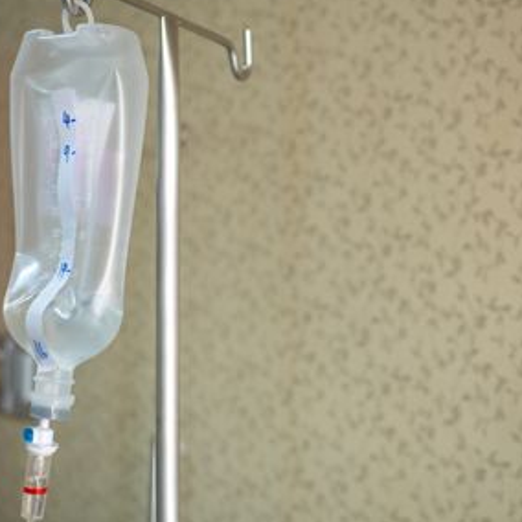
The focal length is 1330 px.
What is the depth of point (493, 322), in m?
1.31
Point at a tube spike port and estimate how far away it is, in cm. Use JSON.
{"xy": [37, 469], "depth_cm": 112.2}
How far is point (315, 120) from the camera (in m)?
1.48
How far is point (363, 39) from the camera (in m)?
1.44
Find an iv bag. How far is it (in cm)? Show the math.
Position in the image: (70, 197)
Opposite edges: (56, 418), (85, 24)
Apparent size = sqrt((85 - 56)^2 + (418 - 24)^2) = 395 px
Actual size: about 33.2 cm
Distance from the camera = focal length * actual size / apparent size = 1330 * 33.2 / 395 = 111.8 cm
